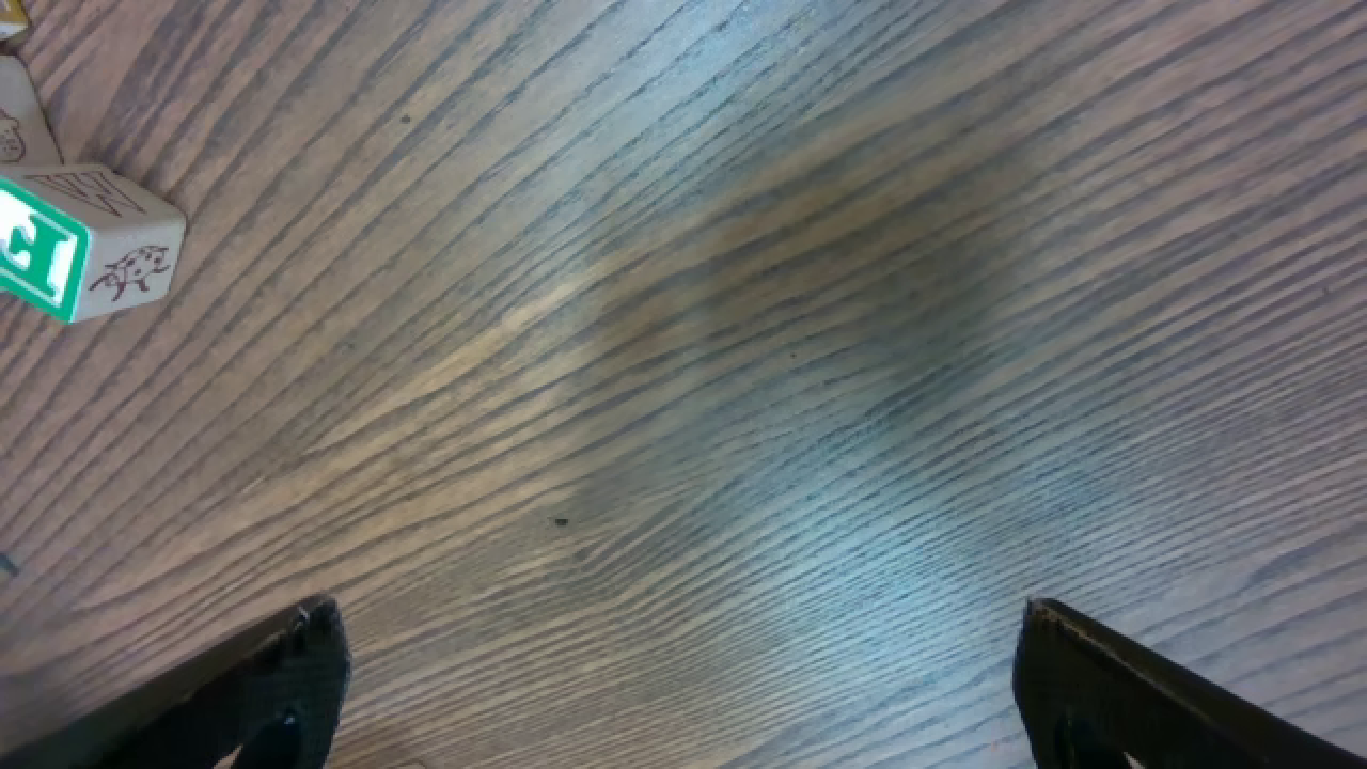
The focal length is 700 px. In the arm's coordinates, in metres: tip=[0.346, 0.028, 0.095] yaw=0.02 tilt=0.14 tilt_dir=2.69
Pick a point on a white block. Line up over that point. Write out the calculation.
White block: at (92, 233)
Spot straight below the gripper: (727, 375)
Error right in the picture ≈ -0.158 m
Error up in the picture ≈ 0.039 m
Picture right, in the arm's axes = (cos(yaw), sin(yaw)) = (cos(0.02), sin(0.02)) = (1.000, 0.020)
Picture up, in the arm's axes = (-sin(yaw), cos(yaw)) = (-0.020, 1.000)
Move = error right * picture right + error up * picture up = -0.158 * (1.000, 0.020) + 0.039 * (-0.020, 1.000) = (-0.159, 0.036) m
Goal = tip + move = (0.346, 0.028) + (-0.159, 0.036) = (0.187, 0.064) m
Distance to move = sqrt((-0.159)^2 + 0.036^2) = 0.163 m
Lined up already (within 0.02 m)? 0.163 >= 0.02, so no
